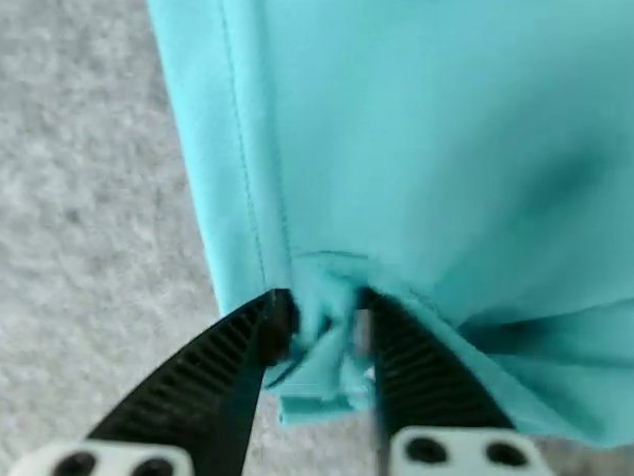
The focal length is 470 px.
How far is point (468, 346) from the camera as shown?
12.8cm

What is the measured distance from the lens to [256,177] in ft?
0.348

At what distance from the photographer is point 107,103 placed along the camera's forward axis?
0.325ft

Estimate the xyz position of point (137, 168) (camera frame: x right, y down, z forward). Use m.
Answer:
(-0.041, -0.016, 0.107)

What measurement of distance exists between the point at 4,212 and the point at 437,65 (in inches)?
4.11

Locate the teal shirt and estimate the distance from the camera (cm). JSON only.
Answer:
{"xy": [422, 141], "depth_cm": 10.6}

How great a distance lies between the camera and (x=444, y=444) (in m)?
0.077

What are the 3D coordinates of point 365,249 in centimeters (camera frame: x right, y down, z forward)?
(1.2, 0.3, 12.0)

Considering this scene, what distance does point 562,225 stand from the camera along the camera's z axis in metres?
0.117

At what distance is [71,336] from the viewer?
0.131m

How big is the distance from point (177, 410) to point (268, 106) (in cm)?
6.2

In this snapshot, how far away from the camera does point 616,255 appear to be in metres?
0.119

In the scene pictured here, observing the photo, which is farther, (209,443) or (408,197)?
(408,197)

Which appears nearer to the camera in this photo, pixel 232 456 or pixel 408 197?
pixel 232 456

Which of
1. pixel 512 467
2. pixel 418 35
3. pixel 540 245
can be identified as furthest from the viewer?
pixel 540 245

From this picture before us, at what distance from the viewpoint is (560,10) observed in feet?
0.305

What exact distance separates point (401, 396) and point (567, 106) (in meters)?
0.071

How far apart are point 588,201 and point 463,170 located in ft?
0.104
